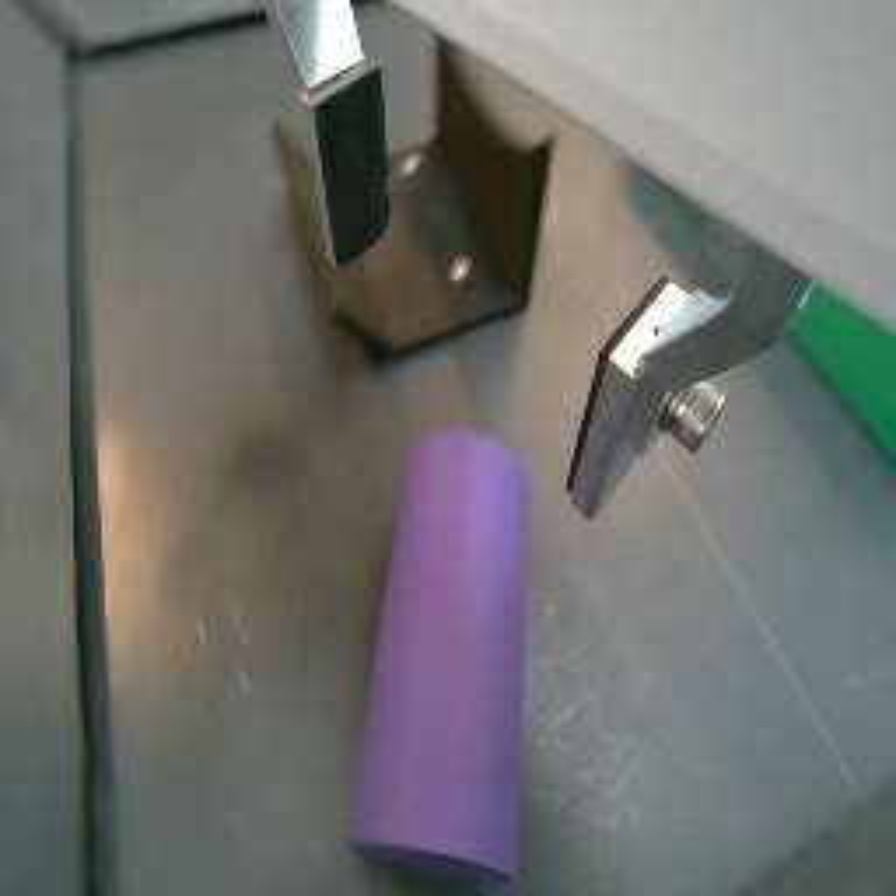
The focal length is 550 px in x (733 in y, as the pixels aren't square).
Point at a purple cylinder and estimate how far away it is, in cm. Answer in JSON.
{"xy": [442, 747], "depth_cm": 15.0}
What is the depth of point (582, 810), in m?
0.19
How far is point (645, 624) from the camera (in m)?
0.22
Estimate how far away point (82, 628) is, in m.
0.21
